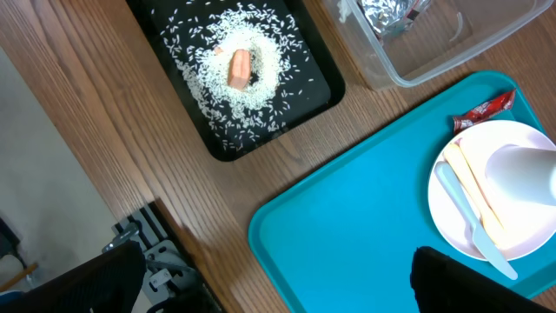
> Someone sees this photo reflected in a mirror. Which half, right or left, should they look at to find the red wrapper?
left
> After mirroring the image left-to-right, on which side of the gripper, right or left, would the red wrapper sit?
left
